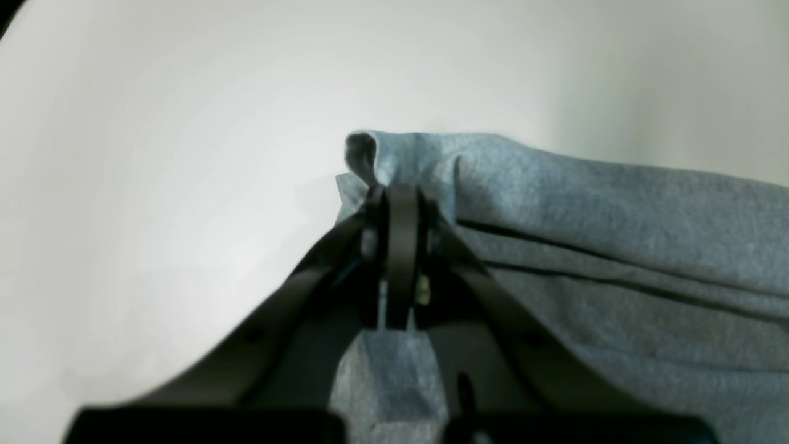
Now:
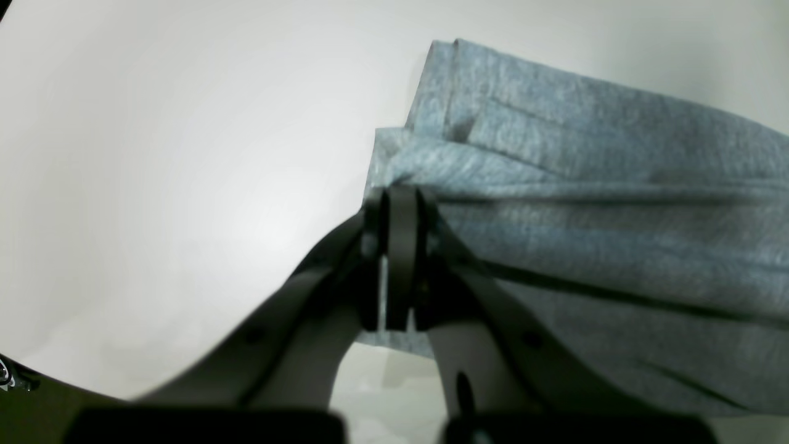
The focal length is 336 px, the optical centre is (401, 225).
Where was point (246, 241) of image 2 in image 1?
hidden
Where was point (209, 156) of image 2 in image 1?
[144, 295]
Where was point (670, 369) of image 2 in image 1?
out of view
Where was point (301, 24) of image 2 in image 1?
[252, 166]
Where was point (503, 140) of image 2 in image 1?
hidden
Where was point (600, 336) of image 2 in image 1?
out of view
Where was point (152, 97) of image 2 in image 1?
[87, 231]
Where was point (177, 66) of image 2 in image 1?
[118, 201]
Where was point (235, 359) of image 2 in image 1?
on the gripper
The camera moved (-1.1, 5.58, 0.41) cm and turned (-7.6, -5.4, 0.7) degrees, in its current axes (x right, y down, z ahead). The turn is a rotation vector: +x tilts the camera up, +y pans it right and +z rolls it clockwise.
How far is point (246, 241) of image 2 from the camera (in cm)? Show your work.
Match in image 1: hidden, so can't triangulate
Depth by eye ≈ 19.5 cm
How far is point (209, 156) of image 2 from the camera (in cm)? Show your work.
Match in image 1: (144, 295)
Lens distortion: small
Without the rotation = (144, 295) rotated by (7.6, 5.4, -0.7) degrees = (195, 249)
Shift in y = 249 − 156 = 93 px
Pixels from centre = 249 − 225 = 24 px
Depth = (focal length × move down − pixels from centre × move ahead) / shift = (336 × 5.58 − 24 × 0.41) / 93 = (1874.88 − 9.84) / 93 = 1865.04 / 93 = 20.1 cm
